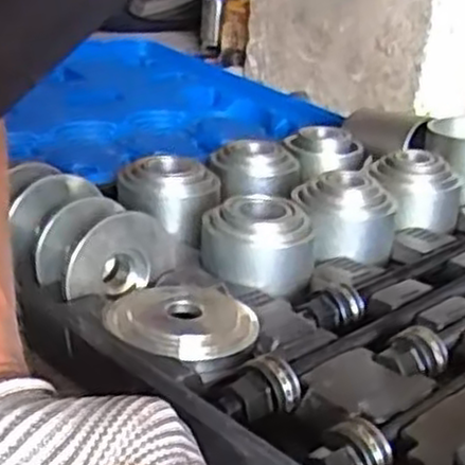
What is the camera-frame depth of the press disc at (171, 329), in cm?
44.5
